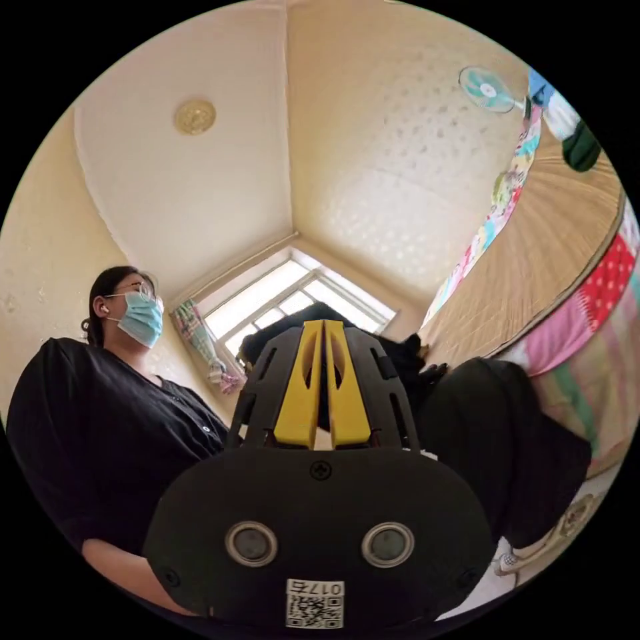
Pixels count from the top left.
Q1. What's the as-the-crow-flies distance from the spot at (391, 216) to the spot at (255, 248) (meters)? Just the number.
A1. 2.211

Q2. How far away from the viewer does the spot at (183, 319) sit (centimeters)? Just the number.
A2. 212.0

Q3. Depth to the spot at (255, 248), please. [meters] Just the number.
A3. 2.930

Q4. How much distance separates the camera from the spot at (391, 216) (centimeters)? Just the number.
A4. 180.9

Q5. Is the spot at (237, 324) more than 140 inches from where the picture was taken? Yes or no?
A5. No

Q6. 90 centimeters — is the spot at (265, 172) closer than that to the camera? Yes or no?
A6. No

